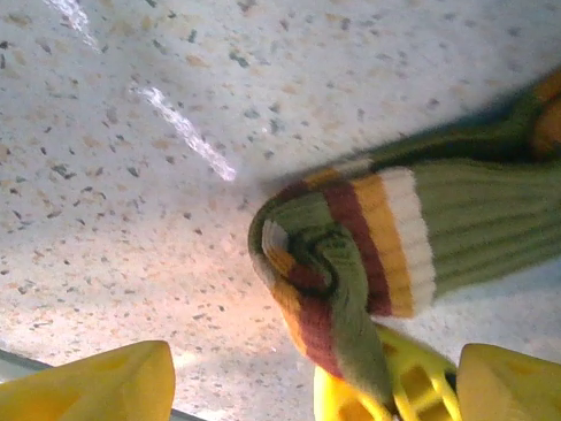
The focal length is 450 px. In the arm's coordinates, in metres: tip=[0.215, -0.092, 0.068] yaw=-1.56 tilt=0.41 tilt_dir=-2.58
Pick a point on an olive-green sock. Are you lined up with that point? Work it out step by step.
Olive-green sock: at (481, 215)
Spot straight below the gripper: (270, 175)
Error right in the image ≈ 0.069 m
Error up in the image ≈ -0.024 m
Image right, in the arm's axes = (cos(yaw), sin(yaw)) = (cos(-1.56), sin(-1.56)) = (0.011, -1.000)
Image up, in the arm's axes = (-sin(yaw), cos(yaw)) = (1.000, 0.011)
Move = error right × image right + error up × image up = 0.069 × (0.011, -1.000) + (-0.024) × (1.000, 0.011) = (-0.023, -0.069) m
Goal = tip + move = (0.215, -0.092) + (-0.023, -0.069) = (0.192, -0.161) m
Distance to move = √((-0.023)² + (-0.069)²) = 0.073 m
Lined up (within 0.02 m)? 0.073 ≥ 0.02, so no
